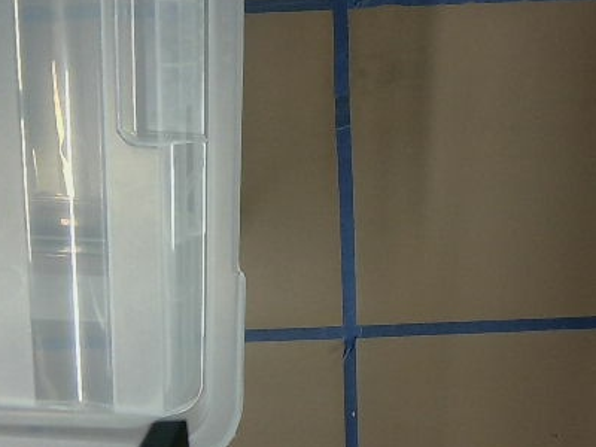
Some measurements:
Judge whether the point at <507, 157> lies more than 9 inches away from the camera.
Yes

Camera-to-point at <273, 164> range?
It's about 19.1 inches away.

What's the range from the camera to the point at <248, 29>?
Close to 18.1 inches.

